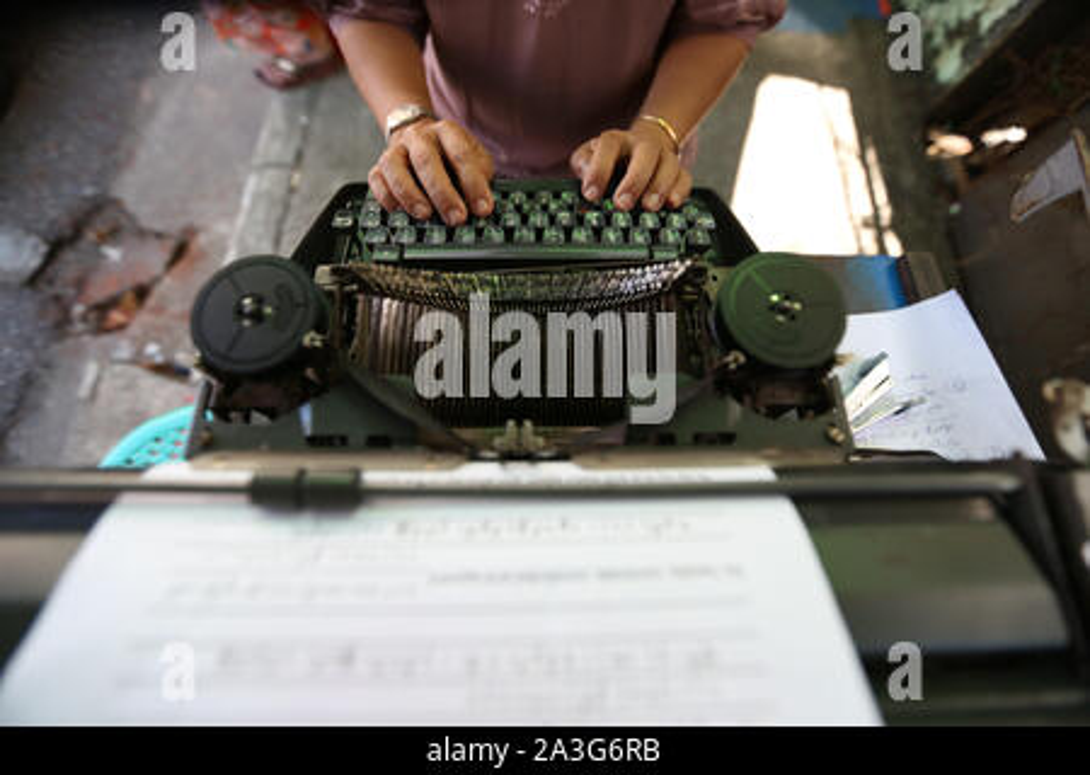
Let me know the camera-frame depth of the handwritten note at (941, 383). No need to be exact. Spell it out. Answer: Twenty-two inches.
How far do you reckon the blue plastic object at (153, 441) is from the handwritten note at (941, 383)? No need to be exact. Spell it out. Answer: Twenty-seven inches.
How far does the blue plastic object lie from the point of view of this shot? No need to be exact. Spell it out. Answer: Twenty-six inches.
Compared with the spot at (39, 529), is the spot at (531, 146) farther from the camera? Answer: Yes.
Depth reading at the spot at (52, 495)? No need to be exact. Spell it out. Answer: Thirteen inches.
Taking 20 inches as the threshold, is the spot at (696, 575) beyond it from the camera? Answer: No.
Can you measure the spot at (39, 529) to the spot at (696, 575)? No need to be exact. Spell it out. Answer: Twelve inches.
